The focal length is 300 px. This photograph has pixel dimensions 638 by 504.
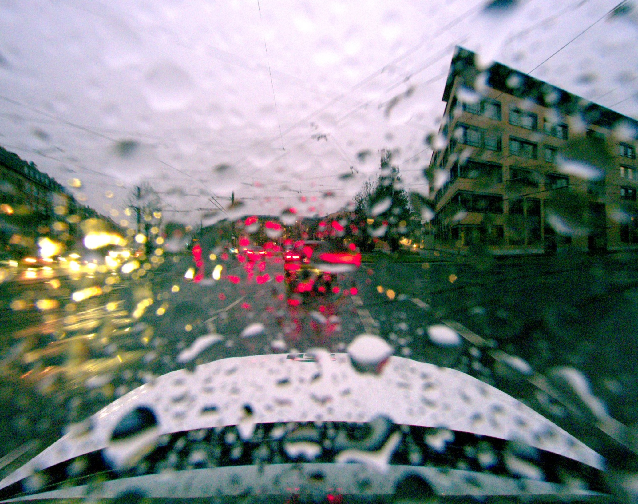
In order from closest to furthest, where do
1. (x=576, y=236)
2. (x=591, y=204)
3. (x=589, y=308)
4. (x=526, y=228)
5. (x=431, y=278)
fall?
1. (x=589, y=308)
2. (x=431, y=278)
3. (x=526, y=228)
4. (x=576, y=236)
5. (x=591, y=204)

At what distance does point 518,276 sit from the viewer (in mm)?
12648

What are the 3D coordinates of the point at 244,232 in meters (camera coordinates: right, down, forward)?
(-8.97, -2.33, 35.09)

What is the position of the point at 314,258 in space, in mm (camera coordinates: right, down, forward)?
(-191, 202, 9728)

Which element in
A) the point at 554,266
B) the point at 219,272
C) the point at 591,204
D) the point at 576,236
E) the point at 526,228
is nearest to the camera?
the point at 554,266

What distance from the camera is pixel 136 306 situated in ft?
85.6

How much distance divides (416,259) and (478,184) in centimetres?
1322

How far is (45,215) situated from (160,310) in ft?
85.4

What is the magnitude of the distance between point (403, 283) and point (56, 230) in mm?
87578

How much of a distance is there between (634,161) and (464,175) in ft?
144

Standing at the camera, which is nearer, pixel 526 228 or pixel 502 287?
pixel 502 287

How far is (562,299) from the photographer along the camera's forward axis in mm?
7694

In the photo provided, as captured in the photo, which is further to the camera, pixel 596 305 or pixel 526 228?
pixel 526 228

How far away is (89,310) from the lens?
6.96 metres

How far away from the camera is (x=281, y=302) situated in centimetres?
957

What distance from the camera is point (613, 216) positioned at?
48090 millimetres

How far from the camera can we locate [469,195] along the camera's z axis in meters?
31.8

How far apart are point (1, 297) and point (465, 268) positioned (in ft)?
64.2

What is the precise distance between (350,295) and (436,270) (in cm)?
815

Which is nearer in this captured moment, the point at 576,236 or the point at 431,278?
the point at 431,278

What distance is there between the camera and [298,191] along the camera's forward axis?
23.2 metres

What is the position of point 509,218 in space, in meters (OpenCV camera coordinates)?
(21.75, -3.81, 35.15)

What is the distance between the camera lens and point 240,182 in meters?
19.2
